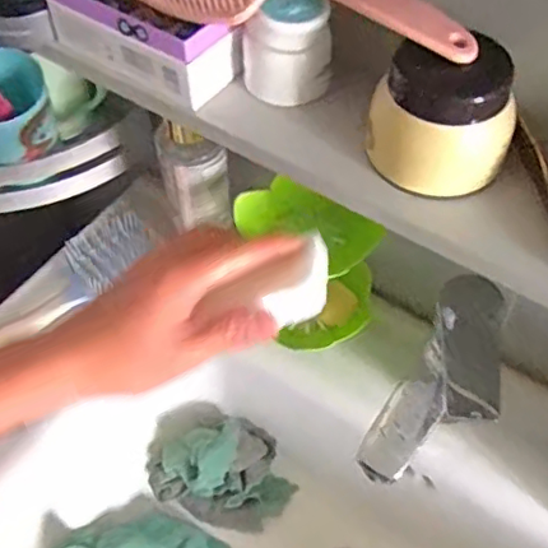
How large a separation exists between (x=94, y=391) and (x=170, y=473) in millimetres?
286

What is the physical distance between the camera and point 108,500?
2.188 feet

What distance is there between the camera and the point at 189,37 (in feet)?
1.389

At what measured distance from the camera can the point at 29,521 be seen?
61.0cm

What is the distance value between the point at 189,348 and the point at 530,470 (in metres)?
0.324

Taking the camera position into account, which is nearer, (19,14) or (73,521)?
(19,14)

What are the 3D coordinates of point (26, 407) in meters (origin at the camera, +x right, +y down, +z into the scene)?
(-0.136, 0.073, 0.393)

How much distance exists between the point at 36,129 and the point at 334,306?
0.972 ft

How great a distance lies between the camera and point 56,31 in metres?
0.501

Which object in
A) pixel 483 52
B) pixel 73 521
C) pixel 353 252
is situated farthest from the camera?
pixel 73 521

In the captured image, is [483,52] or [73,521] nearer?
[483,52]

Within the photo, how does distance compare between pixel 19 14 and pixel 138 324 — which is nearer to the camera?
pixel 138 324

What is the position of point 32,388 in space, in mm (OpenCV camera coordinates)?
(-132, 63, 392)

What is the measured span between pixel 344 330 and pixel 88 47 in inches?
11.76

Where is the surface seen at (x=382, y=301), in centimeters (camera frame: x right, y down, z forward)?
(10.3, 2.6, 67.3)

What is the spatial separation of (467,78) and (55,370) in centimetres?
27.3

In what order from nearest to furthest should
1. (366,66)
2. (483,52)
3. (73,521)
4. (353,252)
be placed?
(483,52) → (366,66) → (353,252) → (73,521)

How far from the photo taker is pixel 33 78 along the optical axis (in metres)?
0.635

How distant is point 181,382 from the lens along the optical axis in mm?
706

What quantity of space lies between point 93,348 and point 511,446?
1.178 feet

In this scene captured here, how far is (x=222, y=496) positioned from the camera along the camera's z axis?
669 millimetres

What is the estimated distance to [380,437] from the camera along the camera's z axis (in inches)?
19.66

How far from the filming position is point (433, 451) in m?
0.601
